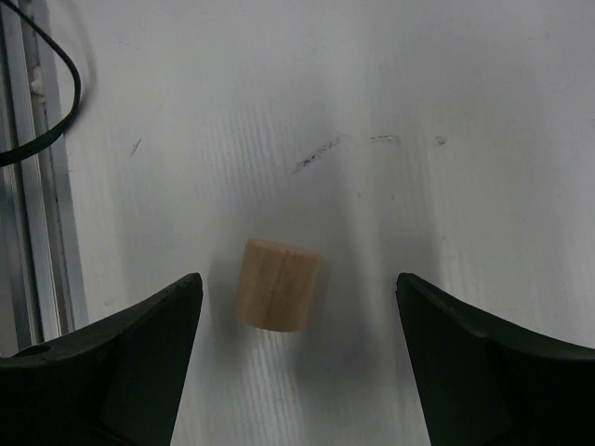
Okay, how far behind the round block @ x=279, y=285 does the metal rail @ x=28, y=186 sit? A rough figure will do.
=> 3 centimeters
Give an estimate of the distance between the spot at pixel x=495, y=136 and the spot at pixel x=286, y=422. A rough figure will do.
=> 14 centimeters
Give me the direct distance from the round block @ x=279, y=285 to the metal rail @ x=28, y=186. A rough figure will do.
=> 13 centimeters
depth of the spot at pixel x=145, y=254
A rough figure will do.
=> 16 centimeters
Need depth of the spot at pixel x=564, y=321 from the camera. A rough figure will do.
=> 14 centimeters
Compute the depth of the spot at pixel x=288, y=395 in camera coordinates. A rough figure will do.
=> 15 centimeters
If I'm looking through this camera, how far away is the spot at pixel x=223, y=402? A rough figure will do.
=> 15 centimeters
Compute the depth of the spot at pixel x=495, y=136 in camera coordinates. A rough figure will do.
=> 14 centimeters
